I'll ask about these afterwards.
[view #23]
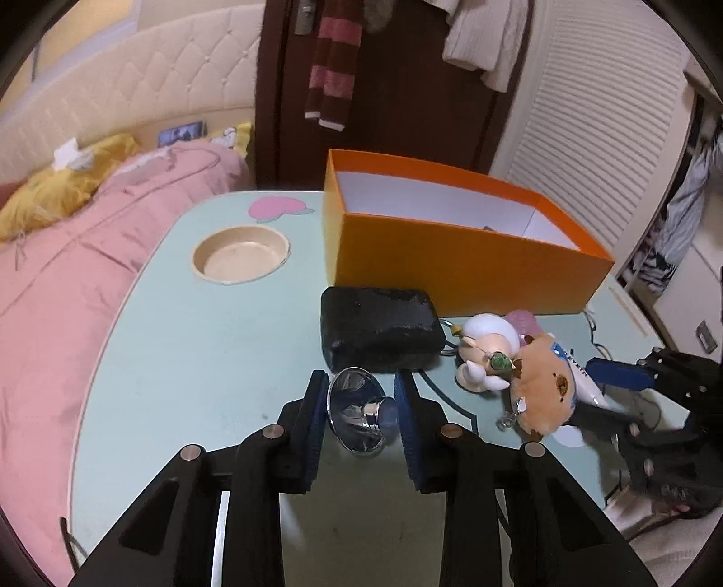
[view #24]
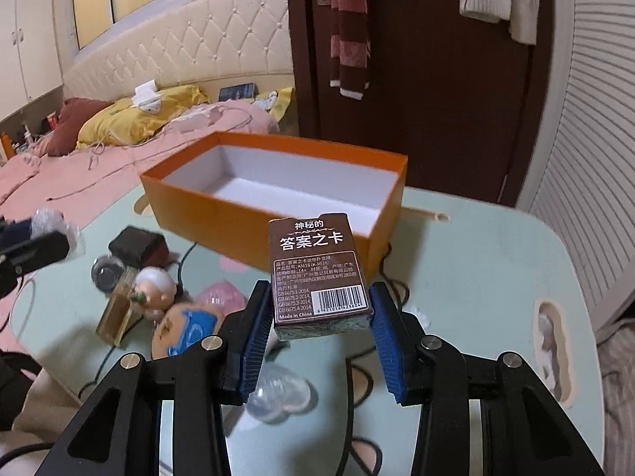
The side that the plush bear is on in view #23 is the right.
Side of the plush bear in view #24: left.
